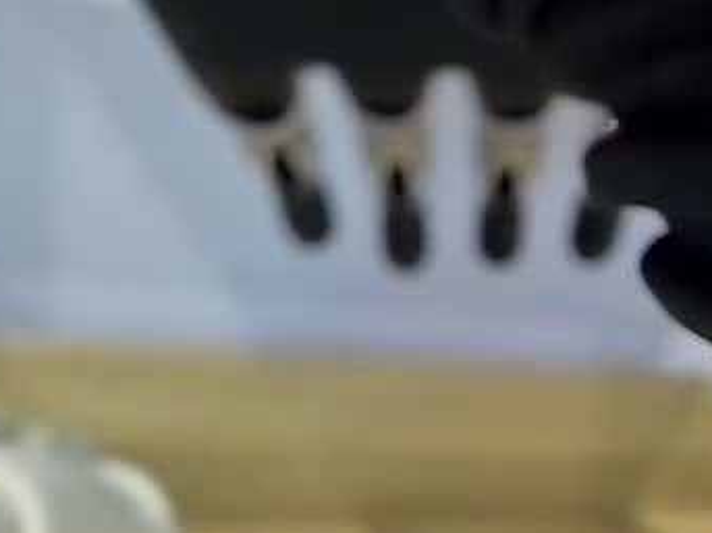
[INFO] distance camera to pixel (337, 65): 11.5 centimeters.
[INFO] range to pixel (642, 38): 6.3 centimeters.
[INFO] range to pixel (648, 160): 6.6 centimeters.
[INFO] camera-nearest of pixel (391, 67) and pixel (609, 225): Pixel (391, 67).
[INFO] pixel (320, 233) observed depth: 18.3 centimeters.
